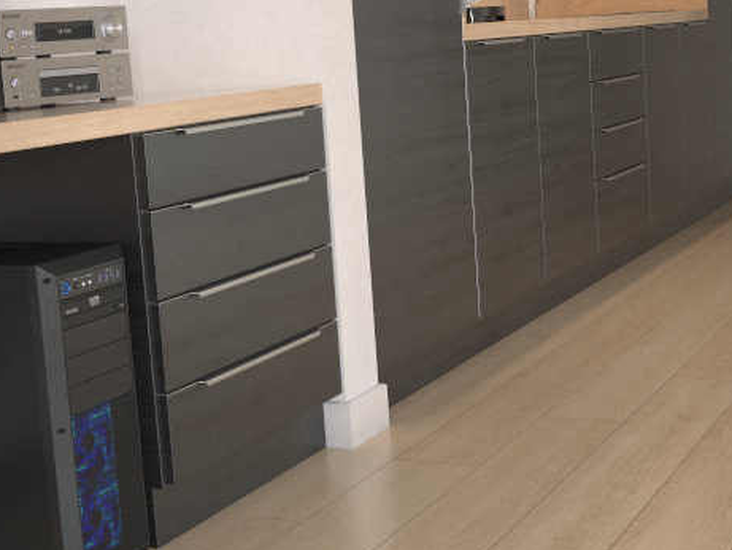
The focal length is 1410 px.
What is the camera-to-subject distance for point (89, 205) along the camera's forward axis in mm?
2327

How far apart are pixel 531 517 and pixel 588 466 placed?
0.30 m

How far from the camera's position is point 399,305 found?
314cm

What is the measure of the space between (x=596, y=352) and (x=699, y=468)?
99 cm

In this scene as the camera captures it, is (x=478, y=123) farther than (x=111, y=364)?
Yes

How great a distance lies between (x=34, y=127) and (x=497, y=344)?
1.99 metres

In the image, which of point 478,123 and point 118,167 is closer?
point 118,167

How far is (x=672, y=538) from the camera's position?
230 centimetres

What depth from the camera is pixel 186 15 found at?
2910 millimetres

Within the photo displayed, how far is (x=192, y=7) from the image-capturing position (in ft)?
9.52

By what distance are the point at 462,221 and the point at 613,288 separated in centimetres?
115

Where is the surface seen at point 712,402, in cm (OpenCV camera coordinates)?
(74, 27, 308)

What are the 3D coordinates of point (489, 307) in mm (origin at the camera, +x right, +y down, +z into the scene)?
(316, 82, 3624)

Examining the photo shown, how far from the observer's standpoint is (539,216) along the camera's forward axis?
3.95 m

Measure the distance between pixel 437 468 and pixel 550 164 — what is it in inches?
59.5

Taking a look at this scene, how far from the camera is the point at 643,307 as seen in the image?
414 centimetres

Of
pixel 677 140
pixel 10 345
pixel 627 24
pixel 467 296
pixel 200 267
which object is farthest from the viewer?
pixel 677 140

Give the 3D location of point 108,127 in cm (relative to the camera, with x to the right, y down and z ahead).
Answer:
(-40, -23, 218)

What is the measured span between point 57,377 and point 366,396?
0.95 m

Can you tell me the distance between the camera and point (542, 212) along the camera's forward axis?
157 inches

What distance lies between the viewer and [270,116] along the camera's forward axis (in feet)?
8.52

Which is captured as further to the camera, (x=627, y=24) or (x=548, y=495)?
(x=627, y=24)

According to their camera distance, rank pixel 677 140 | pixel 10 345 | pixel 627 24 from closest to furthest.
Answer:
pixel 10 345 < pixel 627 24 < pixel 677 140
